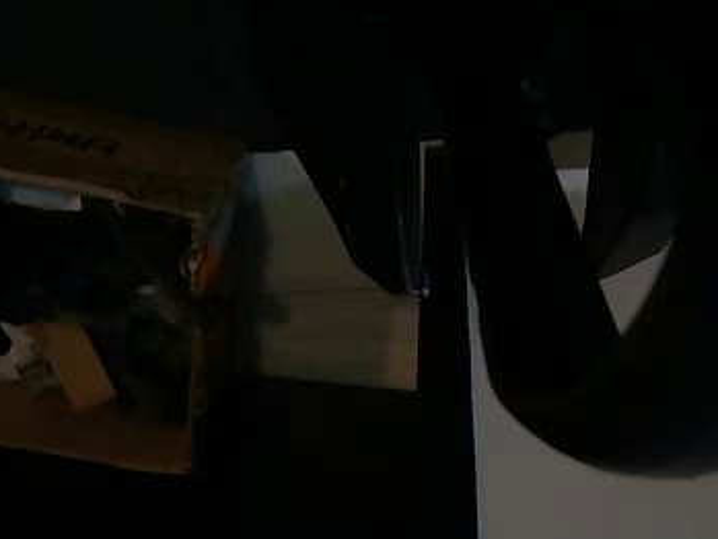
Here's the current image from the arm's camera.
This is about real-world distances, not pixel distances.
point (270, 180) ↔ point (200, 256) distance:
0.13 meters.
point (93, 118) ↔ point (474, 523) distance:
0.52 meters.
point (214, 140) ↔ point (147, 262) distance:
0.13 meters.
